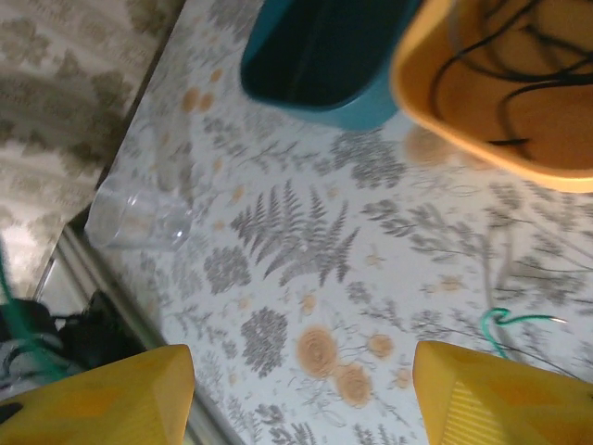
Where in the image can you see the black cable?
[499, 65]

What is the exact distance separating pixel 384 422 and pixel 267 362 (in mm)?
117

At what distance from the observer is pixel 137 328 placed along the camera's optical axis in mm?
457

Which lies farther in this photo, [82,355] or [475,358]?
[82,355]

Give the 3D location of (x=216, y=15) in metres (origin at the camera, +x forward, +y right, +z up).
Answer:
(0.520, -0.120, 0.300)

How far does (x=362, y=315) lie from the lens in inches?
11.26

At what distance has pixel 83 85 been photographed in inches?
23.92

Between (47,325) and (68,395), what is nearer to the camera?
(68,395)

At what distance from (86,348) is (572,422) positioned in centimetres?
47.8

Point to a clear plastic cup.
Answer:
[139,221]

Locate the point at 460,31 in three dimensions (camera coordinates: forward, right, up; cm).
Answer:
(26.0, 11.7, 13.9)

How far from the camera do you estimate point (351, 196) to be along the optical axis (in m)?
0.316

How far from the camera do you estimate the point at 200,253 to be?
16.58 inches

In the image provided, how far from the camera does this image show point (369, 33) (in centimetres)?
34.0

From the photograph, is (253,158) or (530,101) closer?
(530,101)

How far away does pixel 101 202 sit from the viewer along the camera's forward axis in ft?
1.340

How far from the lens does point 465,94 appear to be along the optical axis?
0.270m

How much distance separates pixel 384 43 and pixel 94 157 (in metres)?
0.569

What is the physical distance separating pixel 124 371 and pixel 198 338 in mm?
337
